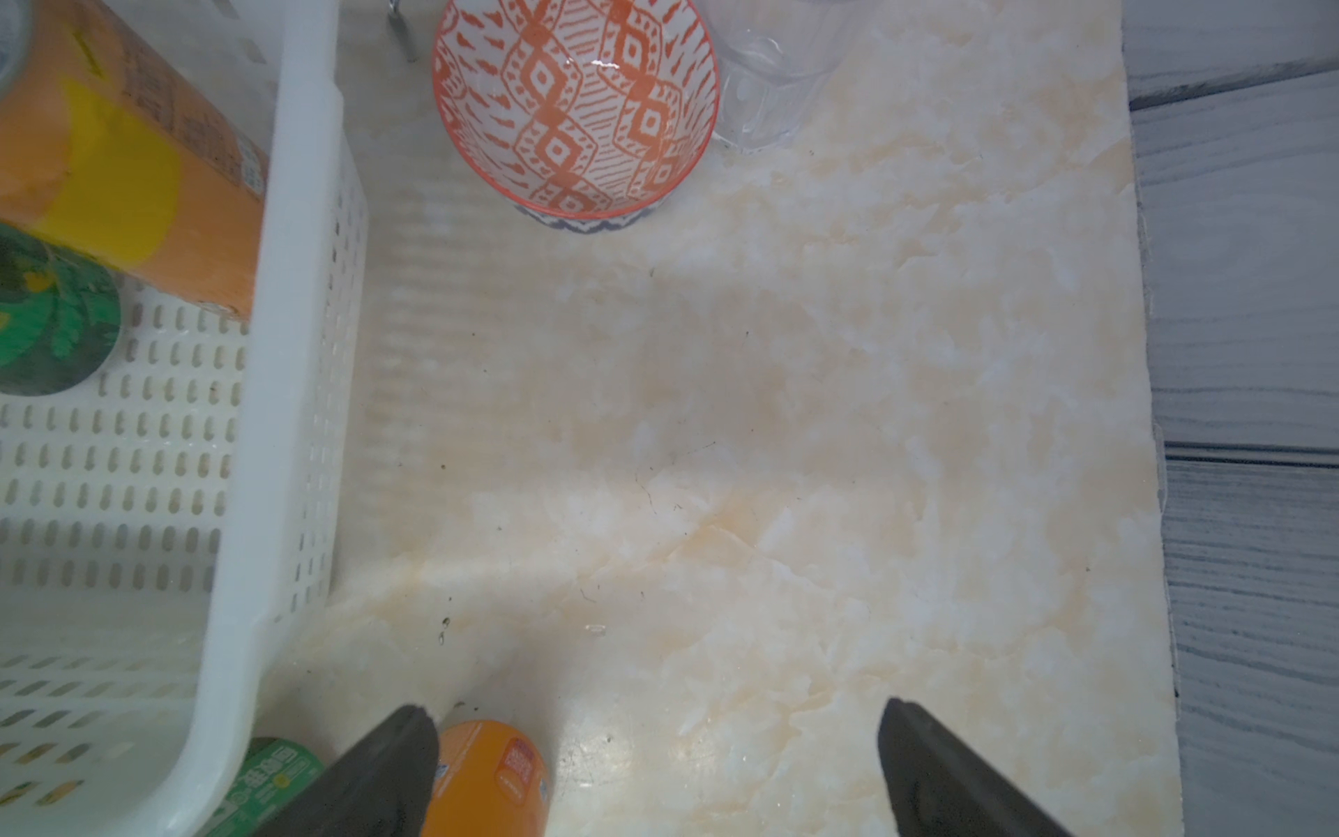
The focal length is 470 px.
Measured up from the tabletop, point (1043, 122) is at 0.000m.
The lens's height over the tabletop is 0.235m.
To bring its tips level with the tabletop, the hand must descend 0.137m.
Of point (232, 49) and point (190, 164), point (190, 164) is higher.
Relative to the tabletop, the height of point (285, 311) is 0.105m.
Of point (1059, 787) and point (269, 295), point (1059, 787) is lower.
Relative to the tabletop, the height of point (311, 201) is 0.105m.
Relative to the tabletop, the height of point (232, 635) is 0.104m.
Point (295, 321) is 0.104m above the tabletop.
